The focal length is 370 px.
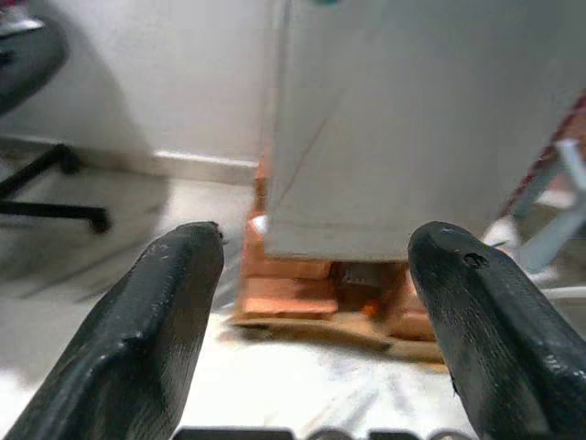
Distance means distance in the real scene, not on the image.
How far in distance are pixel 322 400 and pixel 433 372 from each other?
0.272 meters

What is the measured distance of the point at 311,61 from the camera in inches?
19.22

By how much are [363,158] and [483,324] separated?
55.2 cm

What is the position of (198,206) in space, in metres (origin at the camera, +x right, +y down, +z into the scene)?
(-0.299, -0.037, 1.151)

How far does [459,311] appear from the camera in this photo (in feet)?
0.247

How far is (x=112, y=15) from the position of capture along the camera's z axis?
0.897 metres

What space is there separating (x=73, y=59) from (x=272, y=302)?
80.7 centimetres

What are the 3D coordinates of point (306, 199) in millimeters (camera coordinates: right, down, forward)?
(18, -34, 654)

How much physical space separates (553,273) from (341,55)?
1.021 m

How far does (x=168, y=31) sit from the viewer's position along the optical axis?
0.918 meters

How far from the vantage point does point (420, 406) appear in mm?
811

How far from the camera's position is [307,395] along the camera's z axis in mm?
800

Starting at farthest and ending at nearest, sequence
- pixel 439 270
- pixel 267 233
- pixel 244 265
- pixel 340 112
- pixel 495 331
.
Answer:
pixel 244 265 → pixel 267 233 → pixel 340 112 → pixel 439 270 → pixel 495 331

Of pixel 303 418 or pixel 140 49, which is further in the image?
pixel 140 49

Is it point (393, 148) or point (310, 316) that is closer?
point (393, 148)

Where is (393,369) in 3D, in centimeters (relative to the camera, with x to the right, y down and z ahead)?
(22.4, 34.7, 85.8)

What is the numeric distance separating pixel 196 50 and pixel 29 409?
40.49 inches

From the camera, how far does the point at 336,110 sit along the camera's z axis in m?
0.539

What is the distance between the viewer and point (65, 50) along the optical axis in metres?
0.843

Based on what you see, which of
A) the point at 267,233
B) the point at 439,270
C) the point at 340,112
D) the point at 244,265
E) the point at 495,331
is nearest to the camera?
the point at 495,331

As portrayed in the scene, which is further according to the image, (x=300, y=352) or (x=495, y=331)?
(x=300, y=352)

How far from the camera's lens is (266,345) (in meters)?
0.867

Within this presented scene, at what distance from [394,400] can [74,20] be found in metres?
1.159
